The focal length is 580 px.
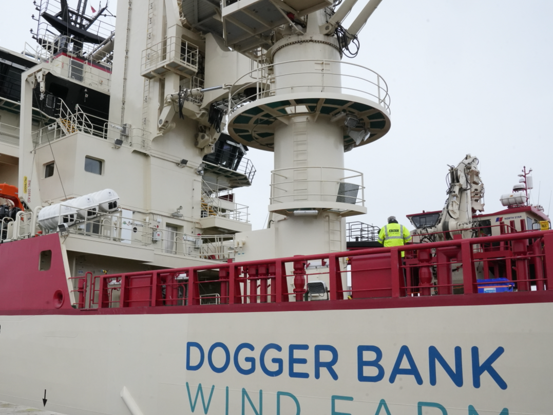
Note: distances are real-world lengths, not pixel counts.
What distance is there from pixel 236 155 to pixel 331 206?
13316 millimetres

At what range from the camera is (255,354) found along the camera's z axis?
923 cm

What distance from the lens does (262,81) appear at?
1413cm

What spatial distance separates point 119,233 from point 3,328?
3630 millimetres

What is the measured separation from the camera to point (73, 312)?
12080 mm

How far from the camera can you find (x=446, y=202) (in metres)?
12.7

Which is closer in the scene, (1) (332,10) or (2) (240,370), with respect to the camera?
(2) (240,370)

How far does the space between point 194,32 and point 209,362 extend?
1192 cm

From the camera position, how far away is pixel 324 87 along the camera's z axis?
1330 centimetres

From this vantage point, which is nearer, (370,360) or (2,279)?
(370,360)

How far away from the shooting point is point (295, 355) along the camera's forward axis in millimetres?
8821

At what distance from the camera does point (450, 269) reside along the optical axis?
820cm

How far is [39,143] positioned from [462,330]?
14.4 m

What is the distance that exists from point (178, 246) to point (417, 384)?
1119cm

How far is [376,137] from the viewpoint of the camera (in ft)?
48.5

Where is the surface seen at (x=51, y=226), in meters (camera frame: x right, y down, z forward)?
(-5.32, 0.44, 13.36)

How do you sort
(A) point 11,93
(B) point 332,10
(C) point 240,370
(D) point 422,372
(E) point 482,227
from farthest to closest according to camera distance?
(A) point 11,93 → (B) point 332,10 → (E) point 482,227 → (C) point 240,370 → (D) point 422,372

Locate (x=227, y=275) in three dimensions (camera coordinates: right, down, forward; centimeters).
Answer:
(-89, 121, 1038)

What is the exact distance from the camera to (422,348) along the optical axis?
7.81 metres

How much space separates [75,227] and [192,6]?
7.29m

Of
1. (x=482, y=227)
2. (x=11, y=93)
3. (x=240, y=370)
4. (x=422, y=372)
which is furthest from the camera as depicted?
(x=11, y=93)

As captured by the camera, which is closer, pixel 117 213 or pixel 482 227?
pixel 482 227

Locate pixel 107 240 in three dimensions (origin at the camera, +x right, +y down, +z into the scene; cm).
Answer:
(-420, 81, 1418)
